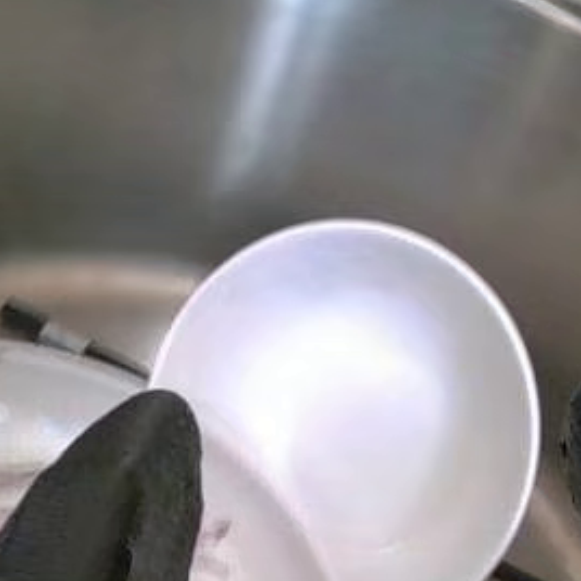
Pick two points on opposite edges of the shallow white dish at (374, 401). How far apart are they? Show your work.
True span ≈ 11.6 cm
Opposite edges: (250, 248), (500, 555)
Apparent span = √((500 − 250)² + (555 − 248)²) = 396 px
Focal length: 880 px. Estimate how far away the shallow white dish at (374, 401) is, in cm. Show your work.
Depth = focal length × true span ÷ apparent span = 880 × 11.6 ÷ 396 = 25.8 cm
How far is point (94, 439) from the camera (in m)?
0.087
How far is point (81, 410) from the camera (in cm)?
25.4
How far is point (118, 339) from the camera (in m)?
0.321
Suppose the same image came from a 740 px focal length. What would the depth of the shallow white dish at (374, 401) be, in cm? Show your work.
Depth = focal length × true span ÷ apparent span = 740 × 11.6 ÷ 396 = 21.7 cm
